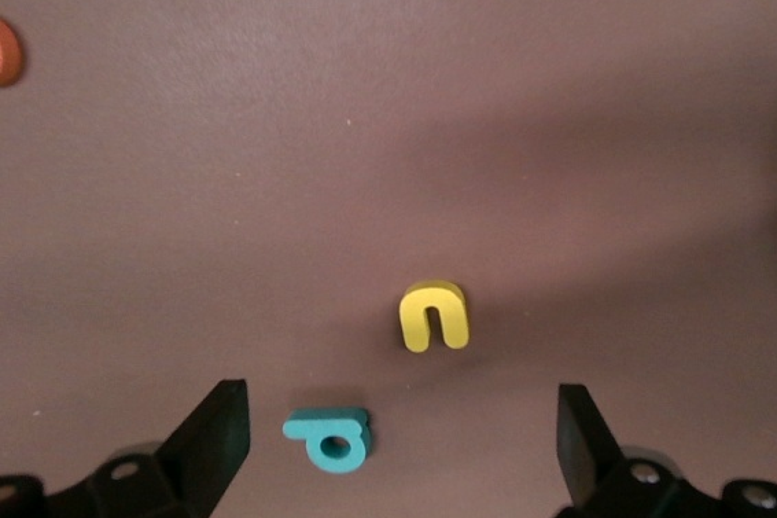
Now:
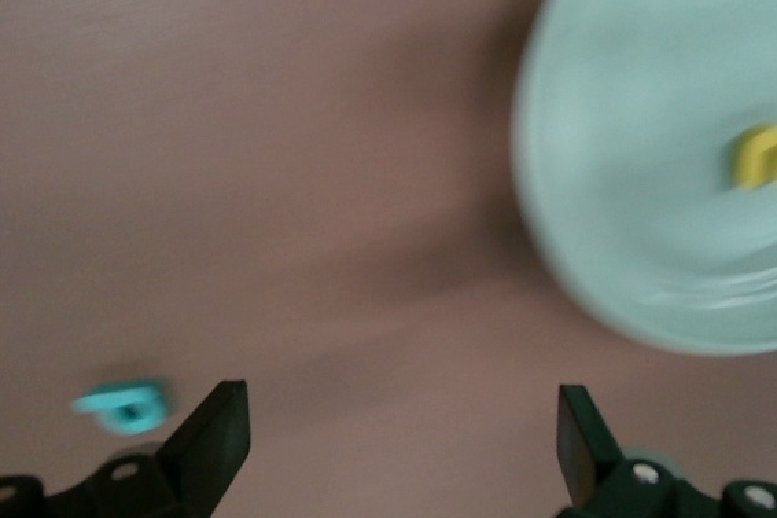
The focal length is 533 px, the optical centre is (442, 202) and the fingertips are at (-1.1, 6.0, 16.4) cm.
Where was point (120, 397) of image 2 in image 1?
[322, 427]
